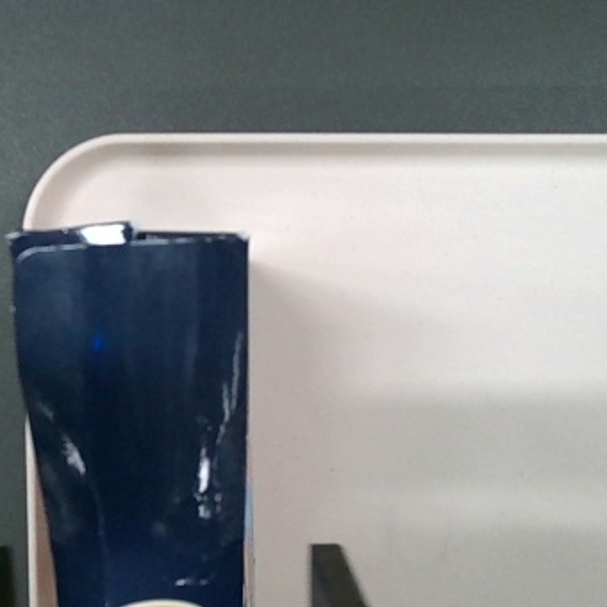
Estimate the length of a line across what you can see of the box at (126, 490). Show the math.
Actual size ≈ 4.1 cm
Edges: (40, 490), (245, 490)
Size in pixels = 245 − 40 = 205 px
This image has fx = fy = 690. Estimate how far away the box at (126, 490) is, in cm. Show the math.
Depth = focal length × actual size / size in pixels = 690 × 4.1 / 205 = 13.8 cm
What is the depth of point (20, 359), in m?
0.135
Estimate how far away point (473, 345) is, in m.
0.193
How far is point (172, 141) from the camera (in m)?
0.194
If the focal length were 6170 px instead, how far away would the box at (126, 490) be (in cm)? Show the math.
Depth = focal length × actual size / size in pixels = 6170 × 4.1 / 205 = 123.4 cm
